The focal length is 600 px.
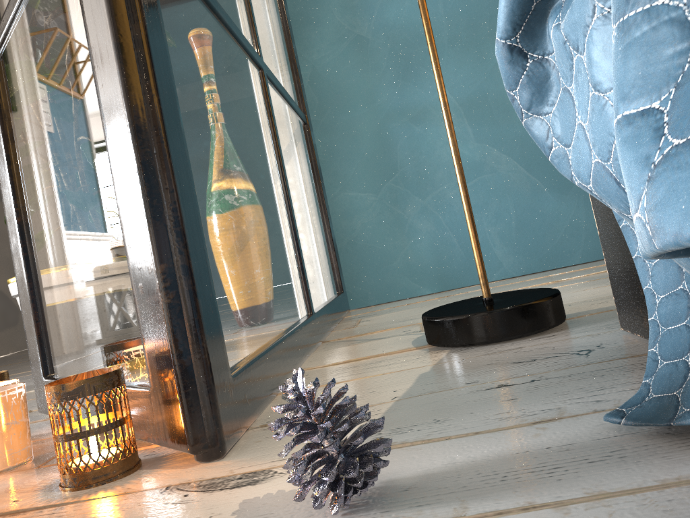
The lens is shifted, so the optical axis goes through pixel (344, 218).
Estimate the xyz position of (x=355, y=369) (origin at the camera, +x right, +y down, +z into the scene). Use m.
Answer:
(0.02, 0.23, 0.93)

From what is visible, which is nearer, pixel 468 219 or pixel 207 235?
pixel 207 235

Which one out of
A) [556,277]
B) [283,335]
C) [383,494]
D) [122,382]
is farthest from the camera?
[556,277]

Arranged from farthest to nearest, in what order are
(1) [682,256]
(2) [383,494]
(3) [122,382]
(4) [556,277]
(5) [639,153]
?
(4) [556,277] > (3) [122,382] > (2) [383,494] > (1) [682,256] > (5) [639,153]

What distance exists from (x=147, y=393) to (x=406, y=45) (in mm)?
1593

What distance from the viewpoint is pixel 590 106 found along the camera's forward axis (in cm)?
36

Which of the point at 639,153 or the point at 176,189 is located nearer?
the point at 639,153

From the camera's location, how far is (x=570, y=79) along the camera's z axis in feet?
1.31

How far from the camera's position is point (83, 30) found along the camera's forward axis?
713 millimetres

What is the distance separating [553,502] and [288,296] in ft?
2.59

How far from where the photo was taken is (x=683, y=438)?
1.38 ft

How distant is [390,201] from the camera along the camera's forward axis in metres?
1.97

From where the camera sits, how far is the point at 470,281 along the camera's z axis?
1.93 m

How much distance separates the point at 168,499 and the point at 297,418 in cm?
17

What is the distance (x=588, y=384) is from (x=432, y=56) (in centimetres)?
63

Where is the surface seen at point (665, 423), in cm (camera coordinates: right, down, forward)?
(22, 14, 42)

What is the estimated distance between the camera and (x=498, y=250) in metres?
1.93

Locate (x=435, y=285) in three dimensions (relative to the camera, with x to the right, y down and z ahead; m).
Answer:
(0.30, 0.22, 1.94)

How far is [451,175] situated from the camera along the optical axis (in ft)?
6.41

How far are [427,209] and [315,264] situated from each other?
0.58 metres

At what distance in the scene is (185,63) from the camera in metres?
0.79

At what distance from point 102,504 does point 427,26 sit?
0.85m

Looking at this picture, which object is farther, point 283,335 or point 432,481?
point 283,335
